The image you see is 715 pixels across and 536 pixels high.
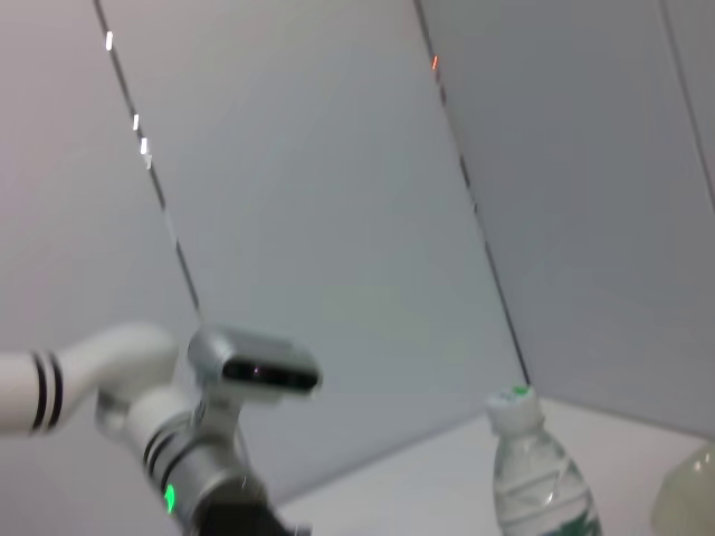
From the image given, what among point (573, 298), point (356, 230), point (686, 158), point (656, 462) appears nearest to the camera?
point (686, 158)

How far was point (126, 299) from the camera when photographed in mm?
831

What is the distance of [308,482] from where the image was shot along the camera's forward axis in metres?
0.892

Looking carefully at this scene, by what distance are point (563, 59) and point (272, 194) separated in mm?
388

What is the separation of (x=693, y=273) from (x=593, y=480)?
221 millimetres

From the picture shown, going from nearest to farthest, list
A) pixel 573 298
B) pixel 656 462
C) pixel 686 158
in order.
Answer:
pixel 686 158 → pixel 656 462 → pixel 573 298

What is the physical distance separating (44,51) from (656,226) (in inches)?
27.69

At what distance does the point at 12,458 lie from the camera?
784 millimetres

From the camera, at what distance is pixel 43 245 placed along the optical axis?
2.634 feet

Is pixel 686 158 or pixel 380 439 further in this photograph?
pixel 380 439

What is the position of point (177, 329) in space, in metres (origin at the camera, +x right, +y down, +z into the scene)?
(-0.234, 0.075, 0.847)

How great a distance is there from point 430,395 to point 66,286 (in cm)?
48.8

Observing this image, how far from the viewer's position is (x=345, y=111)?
898 mm

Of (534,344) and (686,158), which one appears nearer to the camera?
(686,158)

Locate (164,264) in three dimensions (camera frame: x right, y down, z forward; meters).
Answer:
(-0.248, -0.007, 0.843)

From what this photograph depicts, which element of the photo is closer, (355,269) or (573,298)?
(573,298)

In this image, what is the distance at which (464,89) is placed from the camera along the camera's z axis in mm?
886

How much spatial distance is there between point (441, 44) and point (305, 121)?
209mm

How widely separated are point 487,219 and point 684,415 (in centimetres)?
35.8

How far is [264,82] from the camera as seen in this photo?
2.850 ft

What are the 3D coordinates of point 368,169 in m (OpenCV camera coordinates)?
(0.004, -0.136, 0.908)

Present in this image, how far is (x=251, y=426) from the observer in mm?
873

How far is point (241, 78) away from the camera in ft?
2.826
